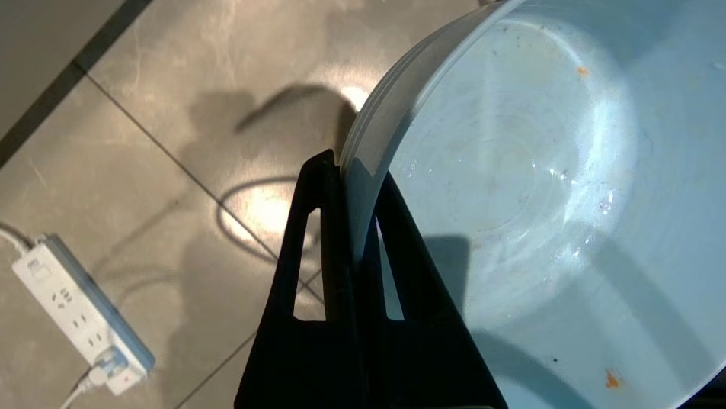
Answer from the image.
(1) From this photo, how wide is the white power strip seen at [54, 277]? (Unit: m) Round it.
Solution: It's about 0.07 meters across.
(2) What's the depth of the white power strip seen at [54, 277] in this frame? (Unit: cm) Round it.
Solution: About 61 centimeters.
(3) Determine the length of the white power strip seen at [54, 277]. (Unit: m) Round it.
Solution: It's 0.21 meters long.
